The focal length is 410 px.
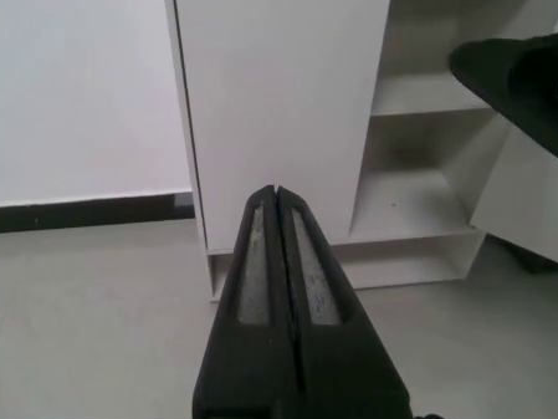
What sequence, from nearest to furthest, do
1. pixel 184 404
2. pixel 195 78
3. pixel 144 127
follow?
pixel 195 78 → pixel 184 404 → pixel 144 127

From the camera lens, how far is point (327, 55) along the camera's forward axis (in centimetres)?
42.6

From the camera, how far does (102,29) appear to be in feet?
1.882

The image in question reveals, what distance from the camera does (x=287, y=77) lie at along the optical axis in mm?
432

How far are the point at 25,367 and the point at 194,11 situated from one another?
0.532 meters

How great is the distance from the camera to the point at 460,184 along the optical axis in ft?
2.146

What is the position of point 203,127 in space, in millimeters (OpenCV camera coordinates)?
(-85, -91, 447)

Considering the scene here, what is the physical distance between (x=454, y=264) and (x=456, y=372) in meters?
0.189

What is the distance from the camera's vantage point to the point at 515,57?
29.3cm

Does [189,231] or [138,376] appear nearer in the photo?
[138,376]

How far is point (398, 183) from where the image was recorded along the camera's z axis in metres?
0.695

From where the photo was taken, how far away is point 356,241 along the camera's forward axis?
1.983 ft

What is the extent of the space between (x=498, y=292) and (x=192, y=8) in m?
0.644

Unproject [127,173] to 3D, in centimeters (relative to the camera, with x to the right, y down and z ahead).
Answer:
(-27.5, -6.5, 71.5)

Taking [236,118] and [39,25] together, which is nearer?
[236,118]

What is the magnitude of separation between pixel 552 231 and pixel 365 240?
0.232m

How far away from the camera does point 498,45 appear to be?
311 mm

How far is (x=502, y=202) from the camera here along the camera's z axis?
57.2 centimetres

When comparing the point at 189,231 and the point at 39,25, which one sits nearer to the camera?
the point at 39,25

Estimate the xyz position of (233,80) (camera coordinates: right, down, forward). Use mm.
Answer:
(-49, -134, 422)

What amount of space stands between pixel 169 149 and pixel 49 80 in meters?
0.214

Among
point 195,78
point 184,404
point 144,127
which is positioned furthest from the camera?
point 144,127

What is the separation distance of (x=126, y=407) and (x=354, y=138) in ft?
1.494
